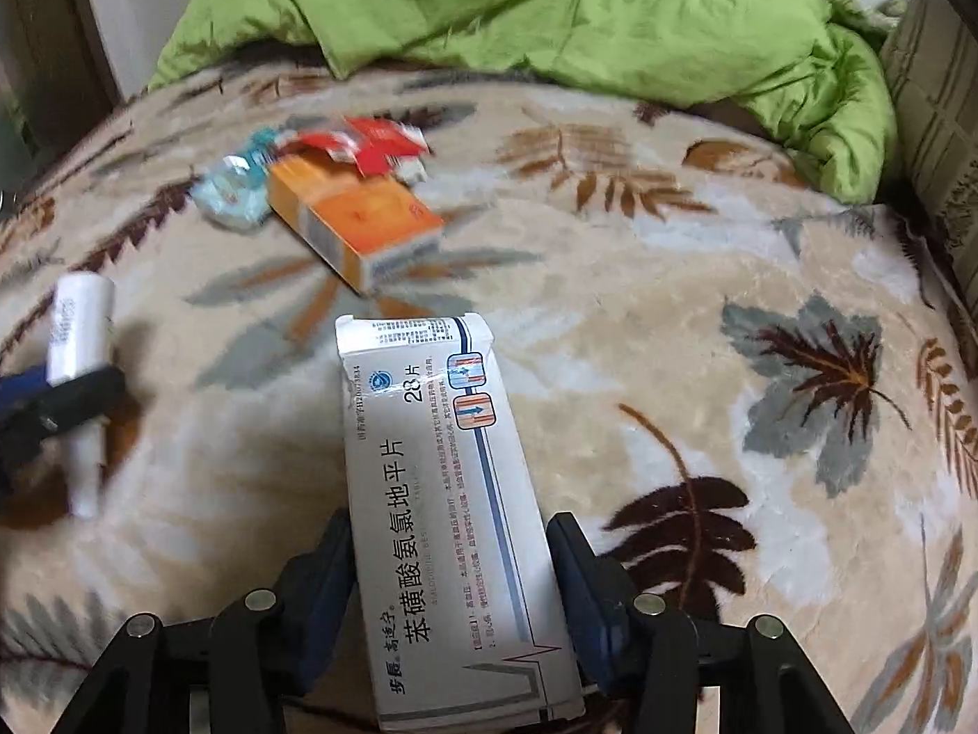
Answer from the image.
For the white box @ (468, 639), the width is 1.9 in.
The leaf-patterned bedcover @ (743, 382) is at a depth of 6.3 in.
